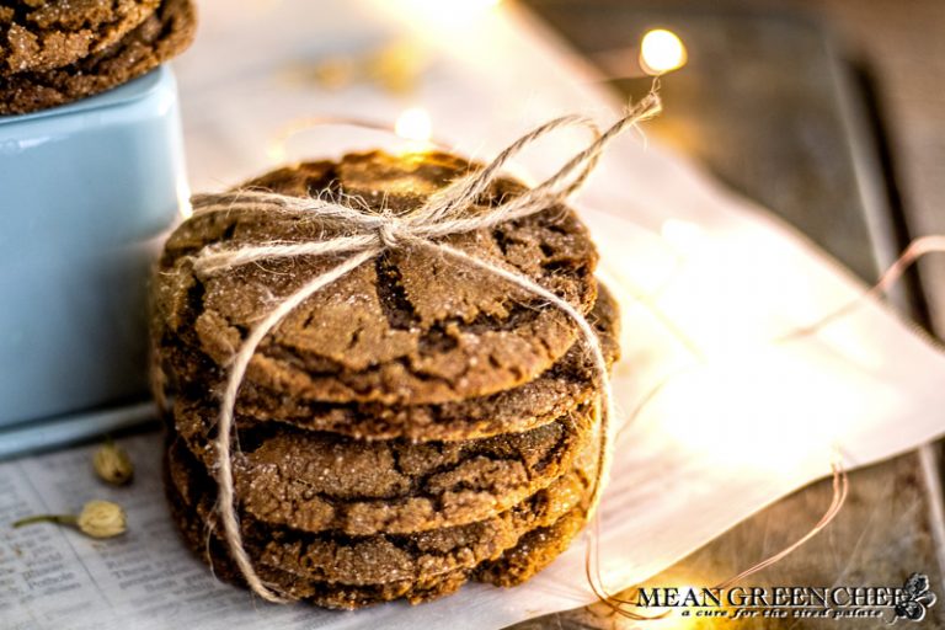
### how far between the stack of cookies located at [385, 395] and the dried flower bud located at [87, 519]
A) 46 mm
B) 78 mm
B) 78 mm

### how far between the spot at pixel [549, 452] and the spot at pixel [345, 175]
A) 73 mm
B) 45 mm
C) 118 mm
A) 73 mm

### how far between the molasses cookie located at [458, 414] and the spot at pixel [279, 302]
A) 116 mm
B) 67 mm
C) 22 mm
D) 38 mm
D) 38 mm

